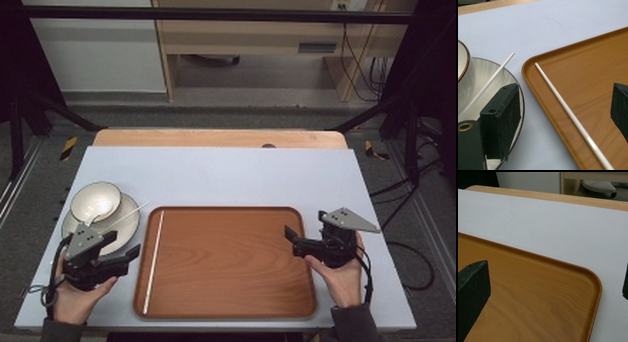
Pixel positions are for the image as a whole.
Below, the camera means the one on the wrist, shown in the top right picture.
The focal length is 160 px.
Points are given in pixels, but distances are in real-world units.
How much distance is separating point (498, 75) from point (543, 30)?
0.162m

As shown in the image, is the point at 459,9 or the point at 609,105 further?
the point at 459,9

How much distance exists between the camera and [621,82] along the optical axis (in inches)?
9.34

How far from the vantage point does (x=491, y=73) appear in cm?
22.7

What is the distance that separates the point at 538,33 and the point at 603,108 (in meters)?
0.200

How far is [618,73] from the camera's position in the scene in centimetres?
25.0

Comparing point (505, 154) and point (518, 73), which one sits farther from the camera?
point (518, 73)

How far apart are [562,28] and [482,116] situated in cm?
30.7

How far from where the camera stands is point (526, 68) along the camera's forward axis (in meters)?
0.249

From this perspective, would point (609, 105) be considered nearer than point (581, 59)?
Yes

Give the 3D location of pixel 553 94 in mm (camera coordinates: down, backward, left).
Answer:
(13, -222, -14)

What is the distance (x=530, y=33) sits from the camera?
0.324 meters

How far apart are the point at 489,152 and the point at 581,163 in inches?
4.91

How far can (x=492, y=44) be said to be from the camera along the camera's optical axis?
0.298m

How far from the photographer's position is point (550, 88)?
229 millimetres

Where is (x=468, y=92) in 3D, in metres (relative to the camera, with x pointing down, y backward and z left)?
(0.007, -0.164, 0.075)

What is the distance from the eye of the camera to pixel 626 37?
318 mm

